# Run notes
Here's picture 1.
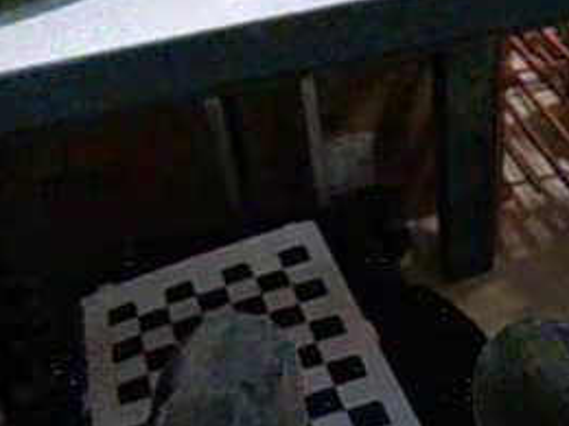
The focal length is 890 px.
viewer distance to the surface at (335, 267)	86.1 cm.
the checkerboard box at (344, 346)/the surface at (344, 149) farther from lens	The surface at (344, 149).
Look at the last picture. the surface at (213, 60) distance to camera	23.7 cm.
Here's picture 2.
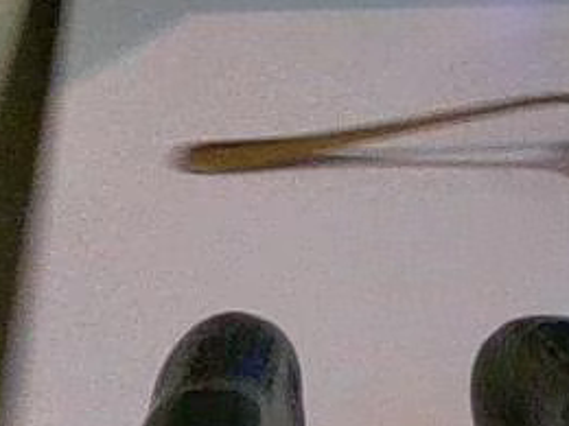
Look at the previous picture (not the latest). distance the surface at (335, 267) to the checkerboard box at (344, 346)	11.8 cm.
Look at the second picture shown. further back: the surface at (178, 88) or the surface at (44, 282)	The surface at (178, 88).
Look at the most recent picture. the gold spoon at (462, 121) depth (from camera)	28.5 cm.
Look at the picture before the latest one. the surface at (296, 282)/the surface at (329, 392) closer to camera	The surface at (329, 392).
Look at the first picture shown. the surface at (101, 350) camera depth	81.8 cm.
